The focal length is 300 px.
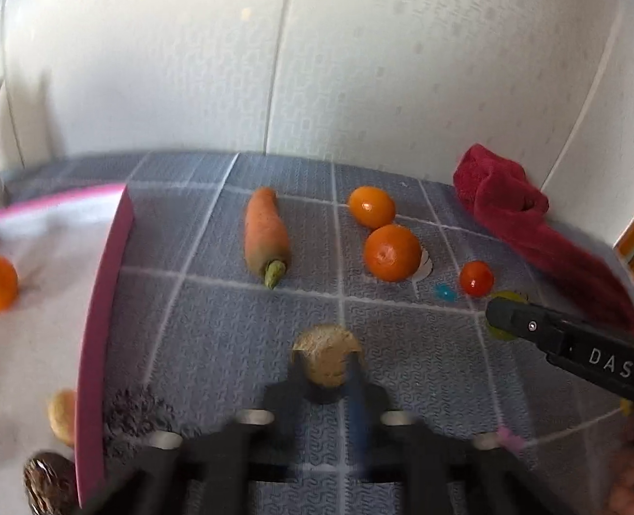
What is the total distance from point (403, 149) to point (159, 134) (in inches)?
11.09

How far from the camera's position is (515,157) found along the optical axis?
0.316 m

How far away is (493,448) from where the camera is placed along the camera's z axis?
6.1 centimetres

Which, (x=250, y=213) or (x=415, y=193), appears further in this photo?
(x=415, y=193)

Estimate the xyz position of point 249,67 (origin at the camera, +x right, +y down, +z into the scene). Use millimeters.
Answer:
(-68, -192, 250)

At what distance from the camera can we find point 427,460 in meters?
0.060

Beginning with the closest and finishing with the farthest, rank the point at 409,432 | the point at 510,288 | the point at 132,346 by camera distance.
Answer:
the point at 409,432
the point at 132,346
the point at 510,288

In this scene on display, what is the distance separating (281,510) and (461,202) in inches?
12.78

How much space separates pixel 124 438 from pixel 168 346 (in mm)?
58

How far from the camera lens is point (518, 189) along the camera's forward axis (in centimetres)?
24.0

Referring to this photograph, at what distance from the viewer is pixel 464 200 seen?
29.0cm

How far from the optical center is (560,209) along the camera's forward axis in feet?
1.213

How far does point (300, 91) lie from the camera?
0.273m

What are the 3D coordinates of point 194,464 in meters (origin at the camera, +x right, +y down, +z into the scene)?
(-0.034, 0.055, 0.061)

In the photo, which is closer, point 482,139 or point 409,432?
point 409,432

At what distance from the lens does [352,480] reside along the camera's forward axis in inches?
4.40

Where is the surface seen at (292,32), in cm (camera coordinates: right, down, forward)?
(-2.5, -21.8, 22.5)

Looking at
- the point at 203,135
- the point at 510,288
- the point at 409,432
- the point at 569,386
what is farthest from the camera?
the point at 203,135

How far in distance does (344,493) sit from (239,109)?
0.334 m

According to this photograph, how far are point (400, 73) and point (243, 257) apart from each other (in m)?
0.240

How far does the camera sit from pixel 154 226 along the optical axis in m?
0.207

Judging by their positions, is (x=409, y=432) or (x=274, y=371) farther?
(x=274, y=371)

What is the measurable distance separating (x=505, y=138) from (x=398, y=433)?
37.0cm
